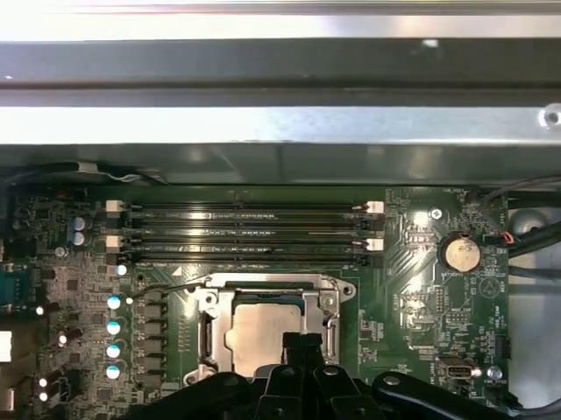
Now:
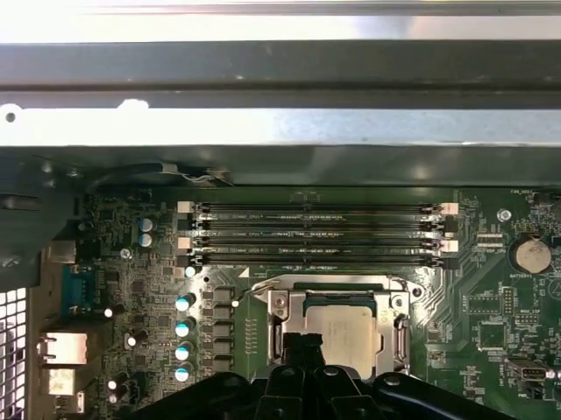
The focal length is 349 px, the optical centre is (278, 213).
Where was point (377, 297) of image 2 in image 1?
[307, 295]
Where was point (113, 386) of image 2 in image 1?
[44, 383]
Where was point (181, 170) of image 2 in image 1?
[101, 169]
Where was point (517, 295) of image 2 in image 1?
[448, 293]
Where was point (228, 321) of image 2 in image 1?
[160, 319]
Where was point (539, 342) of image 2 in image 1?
[470, 340]
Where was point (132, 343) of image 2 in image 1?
[63, 340]
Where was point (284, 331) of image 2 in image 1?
[215, 329]
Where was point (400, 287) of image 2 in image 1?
[330, 286]
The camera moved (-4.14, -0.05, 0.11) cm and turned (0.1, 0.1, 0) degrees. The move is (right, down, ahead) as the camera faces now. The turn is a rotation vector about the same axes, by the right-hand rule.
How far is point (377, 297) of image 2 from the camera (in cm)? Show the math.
Same point in image 1: (307, 295)
Lens distortion: small
Corrected for the turn = (307, 295) rotated by (-0.1, -0.1, 0) degrees = (306, 296)
Parallax in x = 306 − 377 = -71 px
Pixels from centre = 306 − 278 = 28 px
Depth = (focal length × move right − pixels from centre × move ahead) ÷ parallax = (349 × (-4.14) − 28 × 0.11) ÷ (-71) = (-1444.86 − 3.08) ÷ (-71) = -1447.94 ÷ (-71) = 20.4 cm
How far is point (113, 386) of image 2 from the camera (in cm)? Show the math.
Same point in image 1: (44, 383)
Lens distortion: small
Corrected for the turn = (44, 383) rotated by (-0.1, -0.1, 0) degrees = (43, 384)
Parallax in x = 43 − 113 = -70 px
Pixels from centre = 43 − 278 = -235 px
Depth = (focal length × move right − pixels from centre × move ahead) ÷ parallax = (349 × (-4.14) − (-235) × 0.11) ÷ (-70) = (-1444.86 − (-25.85)) ÷ (-70) = -1419.01 ÷ (-70) = 20.3 cm
